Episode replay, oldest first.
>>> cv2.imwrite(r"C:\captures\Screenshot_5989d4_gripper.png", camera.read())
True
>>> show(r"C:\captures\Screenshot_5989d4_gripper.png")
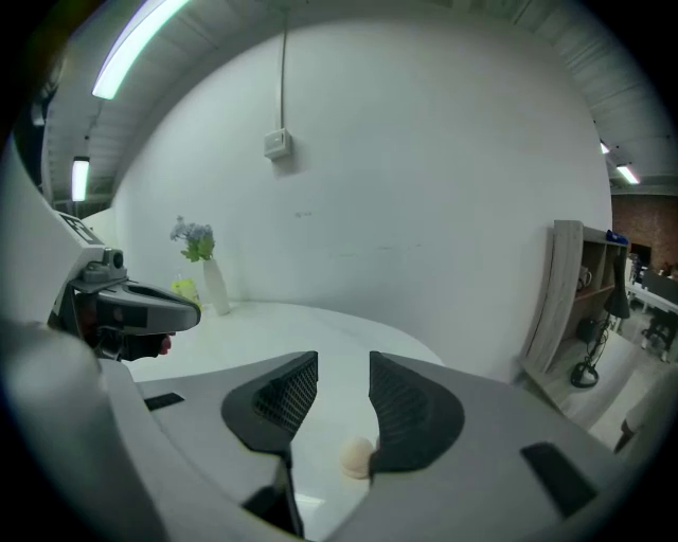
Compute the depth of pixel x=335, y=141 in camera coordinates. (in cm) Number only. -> 44.2
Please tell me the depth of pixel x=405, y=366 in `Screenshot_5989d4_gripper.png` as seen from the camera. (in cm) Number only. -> 8.1
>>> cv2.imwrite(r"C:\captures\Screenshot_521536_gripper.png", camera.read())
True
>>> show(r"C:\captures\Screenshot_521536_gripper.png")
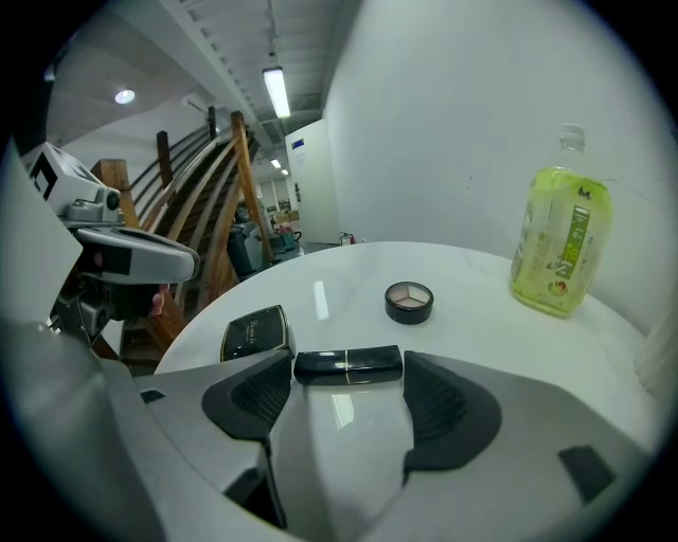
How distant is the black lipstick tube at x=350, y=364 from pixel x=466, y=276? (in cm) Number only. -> 21.0
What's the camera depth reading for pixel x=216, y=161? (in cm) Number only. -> 111.4
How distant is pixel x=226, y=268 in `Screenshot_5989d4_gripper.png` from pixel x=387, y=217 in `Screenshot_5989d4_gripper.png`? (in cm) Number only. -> 71.0
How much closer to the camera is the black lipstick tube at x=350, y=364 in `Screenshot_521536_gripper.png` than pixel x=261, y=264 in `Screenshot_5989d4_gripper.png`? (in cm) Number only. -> 50.2
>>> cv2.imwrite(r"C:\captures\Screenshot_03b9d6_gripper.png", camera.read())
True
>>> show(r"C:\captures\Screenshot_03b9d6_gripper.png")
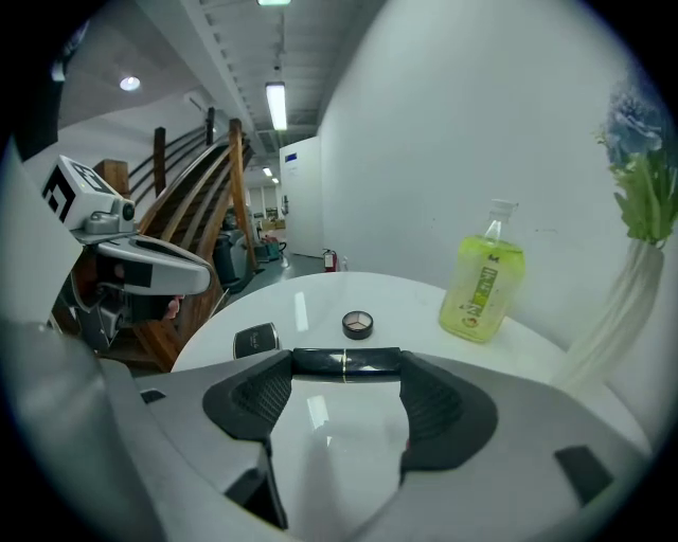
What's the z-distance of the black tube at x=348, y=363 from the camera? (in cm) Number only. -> 9.3
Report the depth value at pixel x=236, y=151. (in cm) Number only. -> 163.7
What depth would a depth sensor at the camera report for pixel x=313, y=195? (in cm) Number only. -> 244.0
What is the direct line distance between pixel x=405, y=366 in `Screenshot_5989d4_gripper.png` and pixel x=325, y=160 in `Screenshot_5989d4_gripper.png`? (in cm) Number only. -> 58.5
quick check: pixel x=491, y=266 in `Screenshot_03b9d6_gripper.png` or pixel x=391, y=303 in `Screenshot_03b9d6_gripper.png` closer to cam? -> pixel x=491, y=266 in `Screenshot_03b9d6_gripper.png`
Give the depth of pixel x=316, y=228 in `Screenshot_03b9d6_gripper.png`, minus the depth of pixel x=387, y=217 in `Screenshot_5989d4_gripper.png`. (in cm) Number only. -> 220.3
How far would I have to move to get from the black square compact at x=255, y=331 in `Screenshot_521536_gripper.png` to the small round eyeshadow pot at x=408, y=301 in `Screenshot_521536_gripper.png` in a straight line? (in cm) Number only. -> 15.1
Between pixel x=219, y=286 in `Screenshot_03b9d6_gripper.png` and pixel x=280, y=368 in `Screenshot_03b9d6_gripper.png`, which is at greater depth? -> pixel x=219, y=286 in `Screenshot_03b9d6_gripper.png`
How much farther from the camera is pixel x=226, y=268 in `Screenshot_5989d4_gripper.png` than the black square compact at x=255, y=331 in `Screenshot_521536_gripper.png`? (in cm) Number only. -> 49.8
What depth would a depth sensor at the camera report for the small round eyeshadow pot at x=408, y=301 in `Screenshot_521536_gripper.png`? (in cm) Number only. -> 15.2
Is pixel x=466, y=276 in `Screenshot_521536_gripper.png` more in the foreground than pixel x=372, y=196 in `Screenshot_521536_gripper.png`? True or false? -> true
